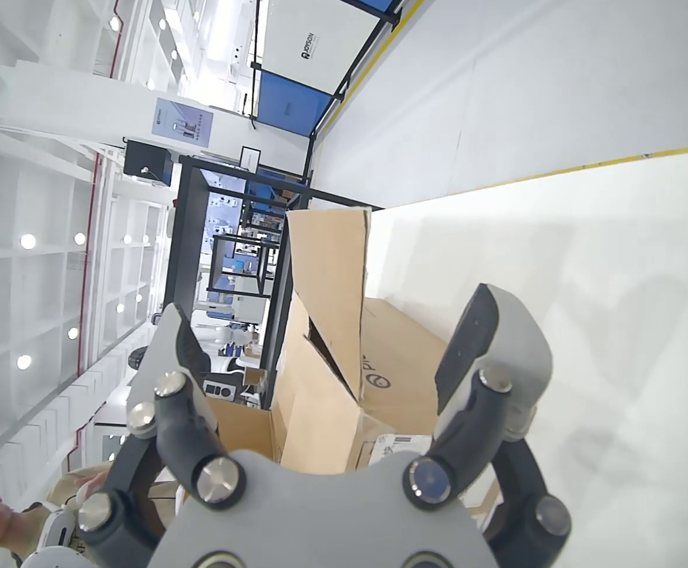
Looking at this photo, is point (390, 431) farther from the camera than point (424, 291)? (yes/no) no
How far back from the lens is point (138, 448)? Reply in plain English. Maybe 0.071 m.
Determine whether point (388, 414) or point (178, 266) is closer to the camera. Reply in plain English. Point (388, 414) sits closer.
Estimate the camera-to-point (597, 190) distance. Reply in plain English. About 0.198 m.
